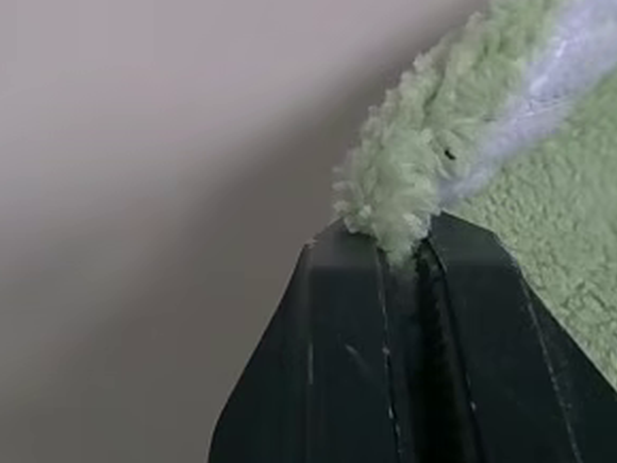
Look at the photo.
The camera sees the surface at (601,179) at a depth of 0.112 m.
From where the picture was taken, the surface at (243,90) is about 0.172 m away.
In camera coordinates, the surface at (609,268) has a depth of 0.109 m.
